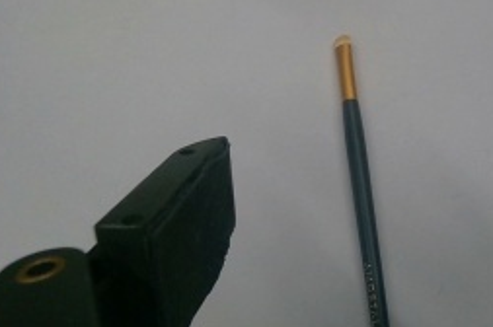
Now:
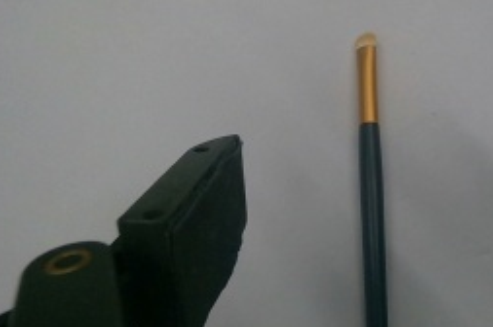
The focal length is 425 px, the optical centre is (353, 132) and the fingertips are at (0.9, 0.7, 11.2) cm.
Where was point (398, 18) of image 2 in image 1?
[368, 24]
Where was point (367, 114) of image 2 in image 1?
[348, 94]
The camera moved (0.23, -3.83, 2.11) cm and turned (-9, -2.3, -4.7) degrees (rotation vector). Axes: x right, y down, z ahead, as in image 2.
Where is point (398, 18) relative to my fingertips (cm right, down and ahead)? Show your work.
In image 1: (368, 24)
Lens distortion: small
With the camera's turn undone = (368, 24) rotated by (9, 2.3, 4.7) degrees = (399, -49)
Parallax in y = -49 - 18 = -67 px
Pixels from centre = -49 - 132 = -181 px
Depth = (focal length × move down - pixels from centre × move ahead) / parallax = (425 × (-3.83) - (-181) × 2.11) / (-67) = (-1627.75 - (-381.91)) / (-67) = -1245.84 / (-67) = 18.6 cm
Right of the camera = (x - centre x) × depth / focal length = (398 - 353) × 18.6 / 425 = 2.0 cm
Down from the camera = (y - centre y) × depth / focal length = (18 - 132) × 18.6 / 425 = -5.0 cm
Offset = (right, down, depth) - fingertips = (2.0, -5.0, 18.6) - (0.9, 0.7, 11.2) = (1.1, -5.7, 7.4) cm
If I closed now, would that point be between the fingertips? no
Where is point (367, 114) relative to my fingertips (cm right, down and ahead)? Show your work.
In image 1: (348, 94)
Lens distortion: small
With the camera's turn undone = (348, 94) rotated by (9, 2.3, 4.7) degrees = (371, 26)
Parallax in y = 26 - 114 = -88 px
Pixels from centre = 26 - 132 = -106 px
Depth = (focal length × move down - pixels from centre × move ahead) / parallax = (425 × (-3.83) - (-106) × 2.11) / (-88) = (-1627.75 - (-223.66)) / (-88) = -1404.09 / (-88) = 16.0 cm
Right of the camera = (x - centre x) × depth / focal length = (367 - 353) × 16.0 / 425 = 0.5 cm
Down from the camera = (y - centre y) × depth / focal length = (114 - 132) × 16.0 / 425 = -0.7 cm
Offset = (right, down, depth) - fingertips = (0.5, -0.7, 16.0) - (0.9, 0.7, 11.2) = (-0.4, -1.4, 4.8) cm
If I closed now, would that point be between the fingertips? no
